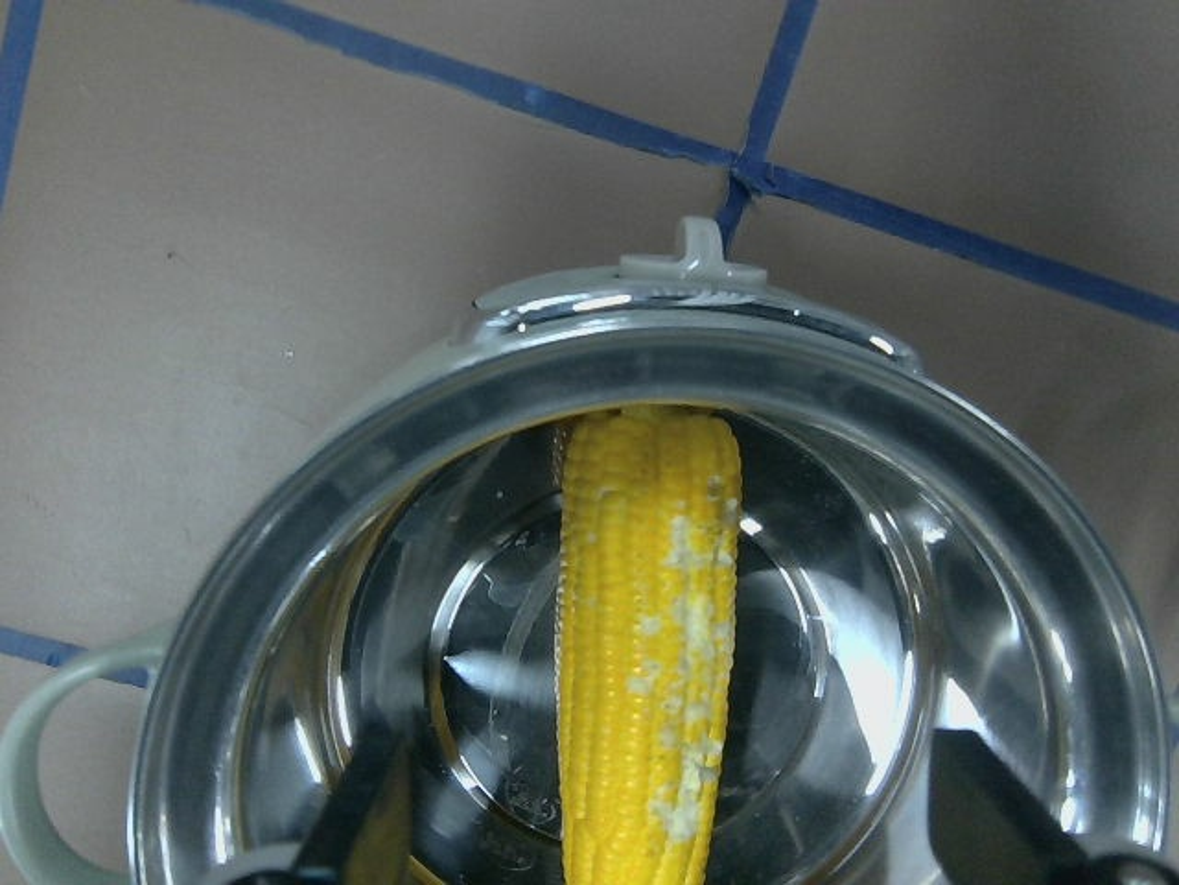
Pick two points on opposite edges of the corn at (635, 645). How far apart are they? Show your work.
Physical span ≈ 4.8 cm
Opposite edges: (559, 643), (732, 648)
Span in the image = √((732 - 559)² + (648 - 643)²) = 173 px
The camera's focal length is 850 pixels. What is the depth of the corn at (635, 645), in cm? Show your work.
Depth = focal length · physical span / span in the image = 850 · 4.8 / 173 = 23.6 cm
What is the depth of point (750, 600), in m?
0.29
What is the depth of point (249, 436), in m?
0.31
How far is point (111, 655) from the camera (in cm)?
19.6
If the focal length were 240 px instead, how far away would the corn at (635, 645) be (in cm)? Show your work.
Depth = focal length · physical span / span in the image = 240 · 4.8 / 173 = 6.7 cm
